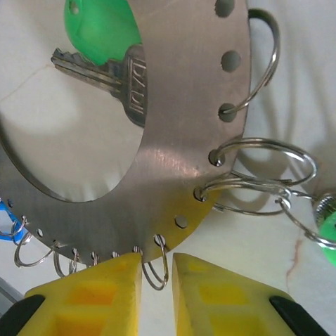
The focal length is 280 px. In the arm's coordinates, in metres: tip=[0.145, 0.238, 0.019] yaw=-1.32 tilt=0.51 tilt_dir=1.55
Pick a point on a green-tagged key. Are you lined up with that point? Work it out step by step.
Green-tagged key: pixel (106, 41)
Spot straight below the gripper: (157, 265)
Offset right in the image ≈ -0.021 m
Offset up in the image ≈ 0.071 m
Image right, in the arm's axes = (cos(yaw), sin(yaw)) = (cos(-1.32), sin(-1.32)) = (0.248, -0.969)
Image up, in the arm's axes = (-sin(yaw), cos(yaw)) = (0.969, 0.248)
Move = offset right × image right + offset up × image up = -0.021 × (0.248, -0.969) + 0.071 × (0.969, 0.248) = (0.064, 0.038) m
Target = tip + move = (0.145, 0.238) + (0.064, 0.038) = (0.209, 0.276) m
Length of the move = √(0.064² + 0.038²) = 0.074 m
Lined up (within 0.02 m)? 0.074 ≥ 0.02, so no
